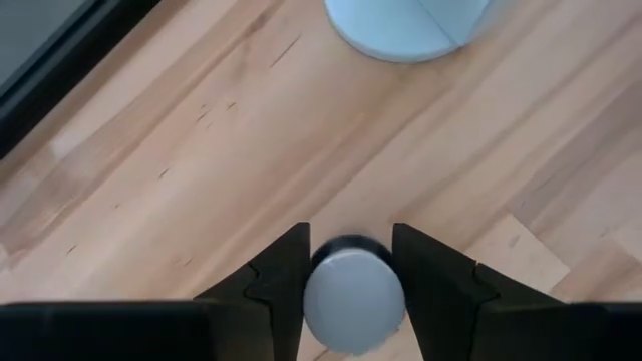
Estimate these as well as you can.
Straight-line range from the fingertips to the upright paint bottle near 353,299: 2.7 centimetres.
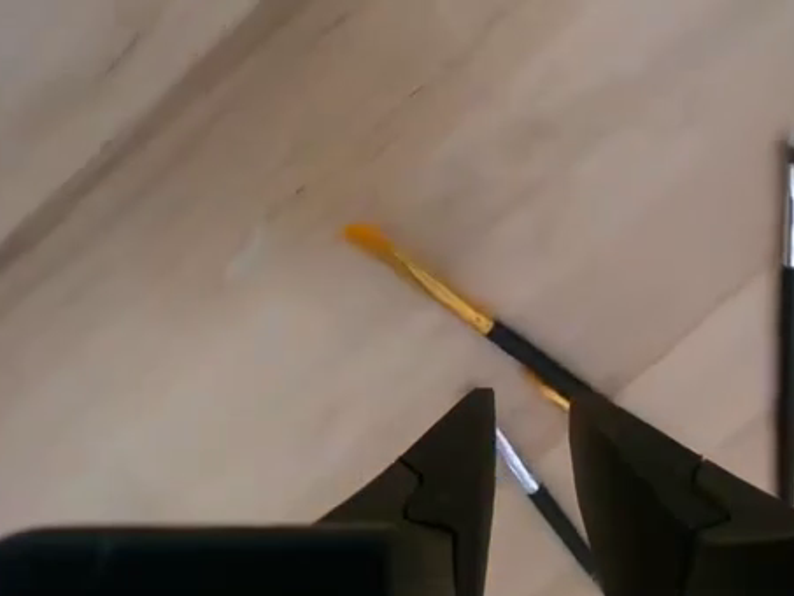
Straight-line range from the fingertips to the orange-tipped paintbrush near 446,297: 4.9 centimetres.
